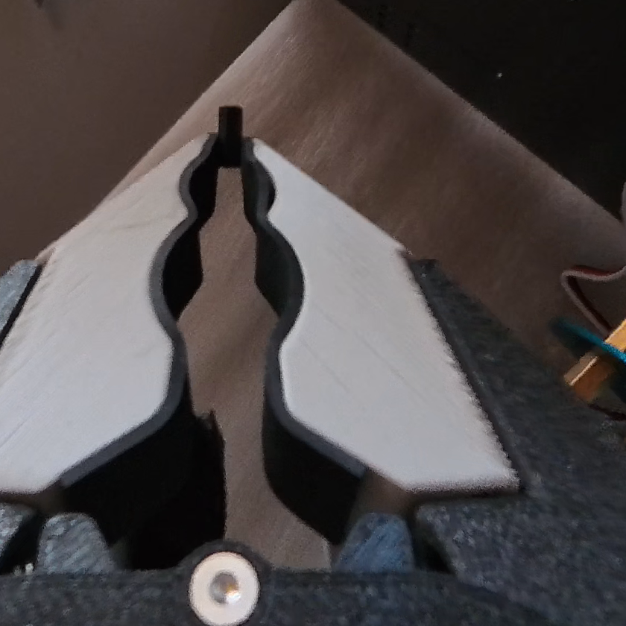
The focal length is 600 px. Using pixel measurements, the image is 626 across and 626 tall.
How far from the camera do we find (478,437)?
0.249 ft

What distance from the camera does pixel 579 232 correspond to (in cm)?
20.1

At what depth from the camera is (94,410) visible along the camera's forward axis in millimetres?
72

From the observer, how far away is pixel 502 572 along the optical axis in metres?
0.07

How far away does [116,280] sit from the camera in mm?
88

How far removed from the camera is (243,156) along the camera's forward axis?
0.427 feet

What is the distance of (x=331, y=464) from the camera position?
0.241 feet

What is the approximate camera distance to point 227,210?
0.19 metres
